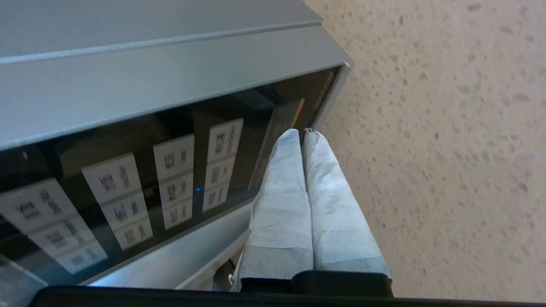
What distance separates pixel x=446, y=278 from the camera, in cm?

21.7 cm

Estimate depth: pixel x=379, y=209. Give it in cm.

23.6 cm

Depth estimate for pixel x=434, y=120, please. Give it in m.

0.173 m

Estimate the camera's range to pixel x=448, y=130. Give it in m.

0.170 m

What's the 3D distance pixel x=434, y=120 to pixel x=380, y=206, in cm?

9.0 cm

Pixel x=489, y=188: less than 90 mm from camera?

no

